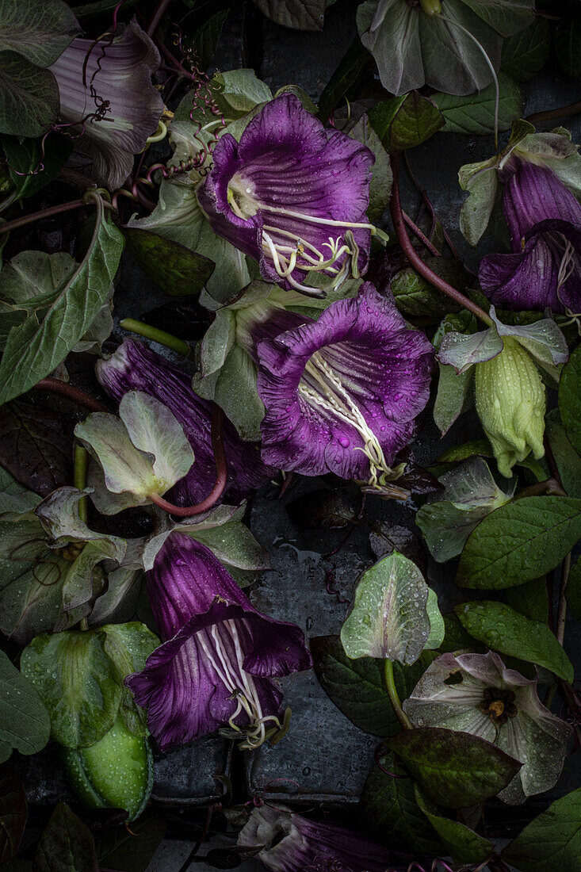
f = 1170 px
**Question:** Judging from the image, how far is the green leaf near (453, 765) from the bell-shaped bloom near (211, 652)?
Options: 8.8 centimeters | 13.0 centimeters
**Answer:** 8.8 centimeters

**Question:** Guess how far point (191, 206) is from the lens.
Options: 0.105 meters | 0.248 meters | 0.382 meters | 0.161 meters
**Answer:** 0.382 meters

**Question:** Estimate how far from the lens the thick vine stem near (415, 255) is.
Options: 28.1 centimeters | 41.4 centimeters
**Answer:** 41.4 centimeters

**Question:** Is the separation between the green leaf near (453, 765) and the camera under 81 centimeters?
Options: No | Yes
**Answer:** Yes

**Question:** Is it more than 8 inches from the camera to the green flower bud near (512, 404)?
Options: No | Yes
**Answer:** Yes

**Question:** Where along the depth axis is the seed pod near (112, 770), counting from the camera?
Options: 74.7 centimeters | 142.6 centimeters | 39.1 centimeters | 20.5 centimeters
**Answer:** 39.1 centimeters

